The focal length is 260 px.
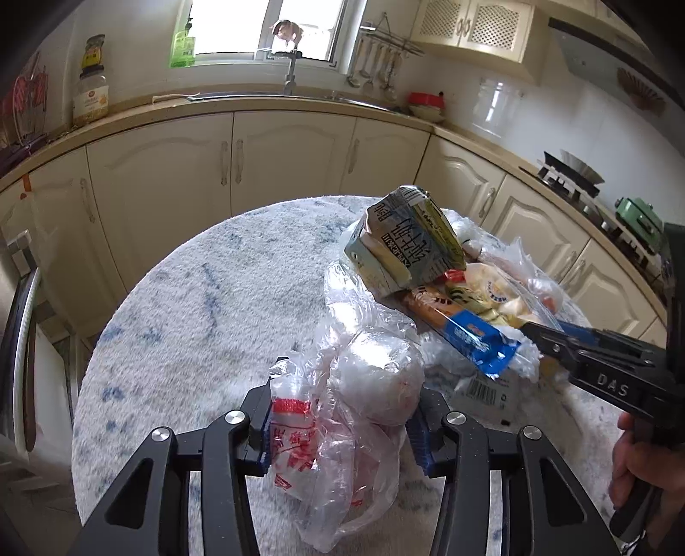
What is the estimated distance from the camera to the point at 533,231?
0.800 metres

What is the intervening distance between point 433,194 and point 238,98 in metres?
0.916

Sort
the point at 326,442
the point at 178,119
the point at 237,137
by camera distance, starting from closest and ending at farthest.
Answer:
1. the point at 326,442
2. the point at 178,119
3. the point at 237,137

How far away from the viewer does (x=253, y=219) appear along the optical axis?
26.0 cm

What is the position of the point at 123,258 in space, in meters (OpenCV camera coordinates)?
(-0.697, -0.132, 0.632)

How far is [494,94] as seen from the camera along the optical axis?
1.066m

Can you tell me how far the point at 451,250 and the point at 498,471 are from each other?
6.46 inches

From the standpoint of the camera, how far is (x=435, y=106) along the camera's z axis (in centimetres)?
130.7

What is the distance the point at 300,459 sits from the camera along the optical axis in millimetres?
82

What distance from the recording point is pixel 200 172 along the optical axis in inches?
24.64

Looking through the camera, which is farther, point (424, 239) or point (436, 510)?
point (424, 239)

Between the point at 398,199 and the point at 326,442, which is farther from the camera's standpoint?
the point at 398,199

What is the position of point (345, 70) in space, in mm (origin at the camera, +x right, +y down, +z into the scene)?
(11, -1262, 1069)

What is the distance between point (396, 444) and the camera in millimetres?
86

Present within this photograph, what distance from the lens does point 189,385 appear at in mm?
131

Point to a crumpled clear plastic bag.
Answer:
[342,411]

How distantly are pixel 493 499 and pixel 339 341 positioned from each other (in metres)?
0.142

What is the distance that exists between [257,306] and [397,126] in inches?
39.93
